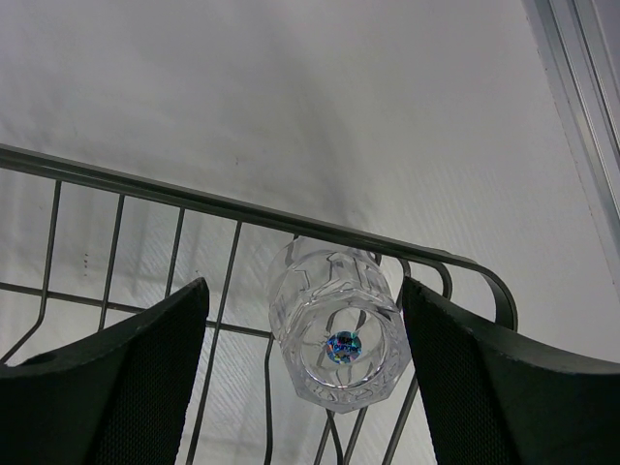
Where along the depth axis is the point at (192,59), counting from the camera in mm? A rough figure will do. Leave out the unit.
198
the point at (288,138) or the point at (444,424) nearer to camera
point at (444,424)
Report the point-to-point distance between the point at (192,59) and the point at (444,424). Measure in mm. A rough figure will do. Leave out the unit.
198
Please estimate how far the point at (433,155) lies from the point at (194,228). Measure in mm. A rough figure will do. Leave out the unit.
143
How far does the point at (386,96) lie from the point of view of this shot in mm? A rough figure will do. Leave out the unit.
211
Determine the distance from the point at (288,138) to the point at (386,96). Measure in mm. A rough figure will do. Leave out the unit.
59
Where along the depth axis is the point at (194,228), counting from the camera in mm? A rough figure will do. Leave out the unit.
210
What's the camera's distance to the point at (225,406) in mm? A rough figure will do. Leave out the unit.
232
